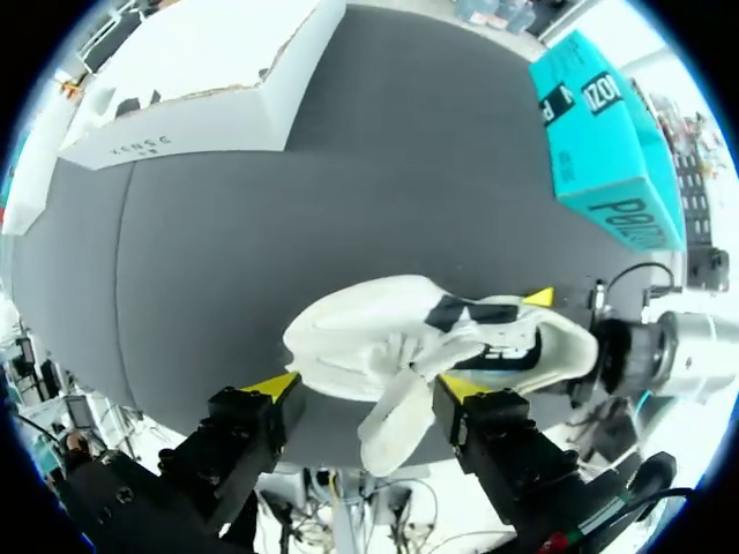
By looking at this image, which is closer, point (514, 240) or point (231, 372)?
point (231, 372)

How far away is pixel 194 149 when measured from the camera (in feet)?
0.607

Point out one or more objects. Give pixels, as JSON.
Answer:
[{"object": "tongue", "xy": [393, 426]}]

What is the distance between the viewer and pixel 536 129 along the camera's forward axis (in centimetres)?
24.6

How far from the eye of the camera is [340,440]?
0.798ft

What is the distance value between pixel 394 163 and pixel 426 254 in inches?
3.88

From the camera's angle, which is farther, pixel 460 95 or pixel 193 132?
pixel 460 95

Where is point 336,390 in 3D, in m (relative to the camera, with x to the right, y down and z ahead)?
(-0.029, 0.087, 0.184)

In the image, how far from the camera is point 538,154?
0.817 feet

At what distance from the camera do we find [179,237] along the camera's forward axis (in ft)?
0.650

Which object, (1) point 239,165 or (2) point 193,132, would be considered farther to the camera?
(1) point 239,165

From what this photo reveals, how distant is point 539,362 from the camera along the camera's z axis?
216mm

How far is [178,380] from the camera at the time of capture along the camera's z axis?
0.683ft

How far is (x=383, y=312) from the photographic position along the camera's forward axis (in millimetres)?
189

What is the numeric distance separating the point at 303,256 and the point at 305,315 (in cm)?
6.1

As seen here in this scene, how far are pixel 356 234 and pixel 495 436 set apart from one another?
0.650ft

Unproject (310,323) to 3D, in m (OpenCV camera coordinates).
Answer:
(-0.049, 0.031, 0.187)

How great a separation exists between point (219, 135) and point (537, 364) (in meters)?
0.404
